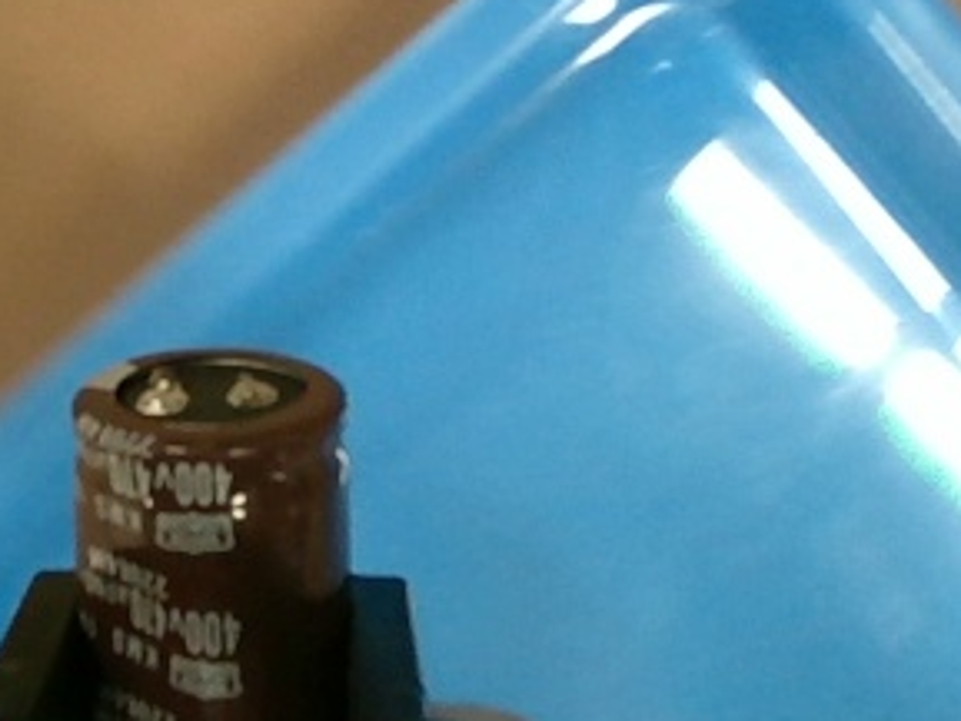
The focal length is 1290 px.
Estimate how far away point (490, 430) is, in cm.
26.1
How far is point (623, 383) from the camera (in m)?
0.258
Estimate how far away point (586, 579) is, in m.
0.264
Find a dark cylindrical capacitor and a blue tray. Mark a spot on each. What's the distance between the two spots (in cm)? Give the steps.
Dark cylindrical capacitor: pixel (207, 450), depth ≈ 12.7 cm
Blue tray: pixel (806, 450), depth ≈ 25.8 cm
Difference across the image ≈ 11.4 cm
Depth difference = 25.8 - 12.7 = 13.1 cm
Straight-line distance = √(difference across the image² + depth difference²) = √(11.4² + 13.1²) = 17.4 cm
